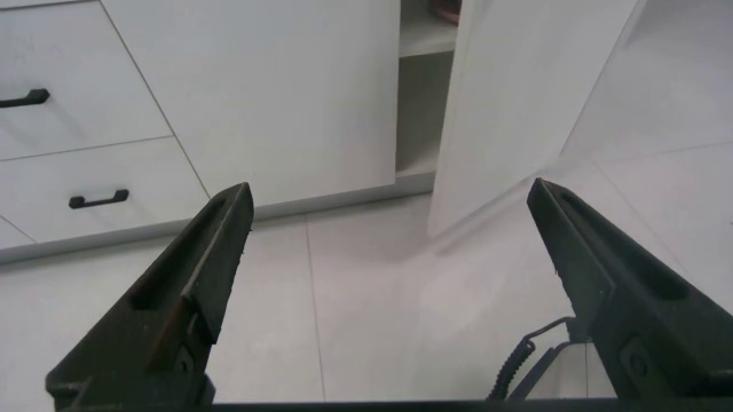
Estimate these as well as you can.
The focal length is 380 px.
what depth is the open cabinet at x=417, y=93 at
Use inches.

About 40 in.

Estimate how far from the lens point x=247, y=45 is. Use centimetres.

About 55 cm.

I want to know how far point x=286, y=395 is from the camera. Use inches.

About 27 in.

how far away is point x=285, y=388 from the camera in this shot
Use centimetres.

About 69 cm.

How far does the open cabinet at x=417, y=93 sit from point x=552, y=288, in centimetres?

About 59 cm.

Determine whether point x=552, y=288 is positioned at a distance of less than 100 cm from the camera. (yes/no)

Yes.

